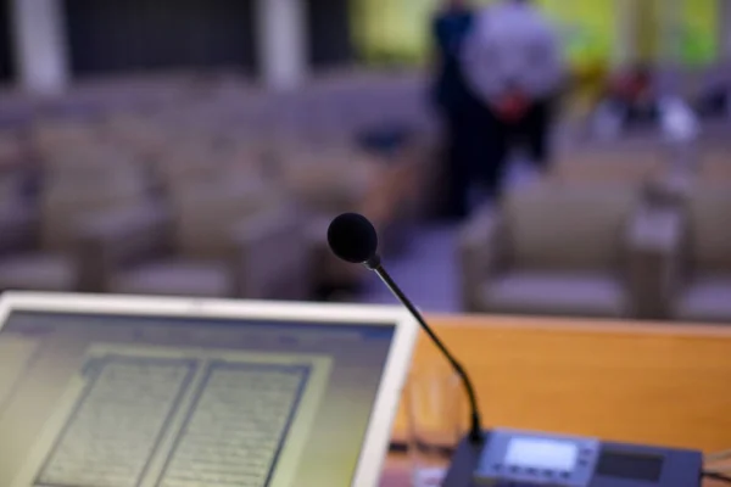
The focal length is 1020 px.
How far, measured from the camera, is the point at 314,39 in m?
17.6

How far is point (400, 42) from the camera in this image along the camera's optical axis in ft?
57.4

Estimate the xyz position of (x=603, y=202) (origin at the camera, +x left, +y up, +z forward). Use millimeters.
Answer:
(-916, 157, 3932)

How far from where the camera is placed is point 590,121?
25.8 ft

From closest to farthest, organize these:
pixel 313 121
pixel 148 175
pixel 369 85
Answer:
pixel 148 175, pixel 313 121, pixel 369 85

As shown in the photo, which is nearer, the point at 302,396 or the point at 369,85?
the point at 302,396

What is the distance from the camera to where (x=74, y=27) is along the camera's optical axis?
15.1 meters

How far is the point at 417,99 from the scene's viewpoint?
9727mm

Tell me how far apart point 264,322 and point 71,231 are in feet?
11.3

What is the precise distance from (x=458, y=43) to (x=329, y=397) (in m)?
5.83

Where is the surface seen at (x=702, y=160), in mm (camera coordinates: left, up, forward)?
(-1606, 398, 4875)

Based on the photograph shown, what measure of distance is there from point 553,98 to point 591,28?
510 centimetres

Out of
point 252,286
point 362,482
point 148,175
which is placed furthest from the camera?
point 148,175

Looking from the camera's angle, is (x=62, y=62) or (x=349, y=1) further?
(x=349, y=1)

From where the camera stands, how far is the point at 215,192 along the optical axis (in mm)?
4383

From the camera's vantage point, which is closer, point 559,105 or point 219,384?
point 219,384

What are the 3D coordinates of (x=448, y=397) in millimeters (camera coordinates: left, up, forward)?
(-112, -207, 1376)

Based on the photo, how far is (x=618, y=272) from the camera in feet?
12.6

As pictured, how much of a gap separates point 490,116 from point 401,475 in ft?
19.7

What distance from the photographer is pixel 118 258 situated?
164 inches

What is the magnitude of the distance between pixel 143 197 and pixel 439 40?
2869 millimetres

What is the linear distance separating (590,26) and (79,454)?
1600cm

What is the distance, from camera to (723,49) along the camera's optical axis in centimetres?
1473
